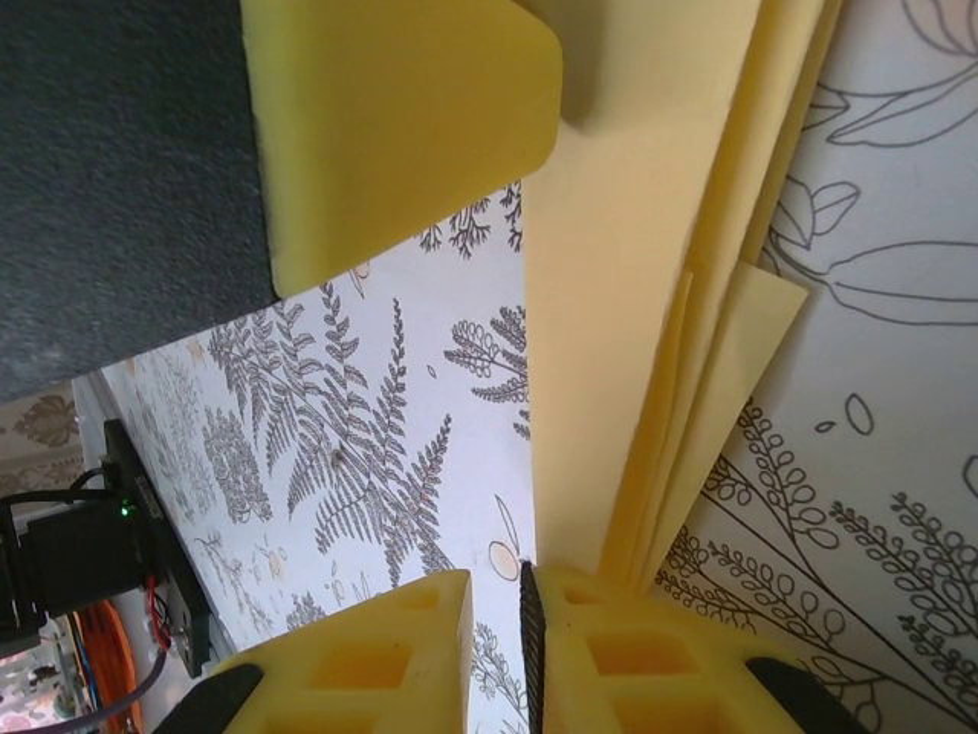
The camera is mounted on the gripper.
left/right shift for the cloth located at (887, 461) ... right: 41 mm
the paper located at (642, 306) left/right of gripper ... right
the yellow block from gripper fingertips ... 70 mm
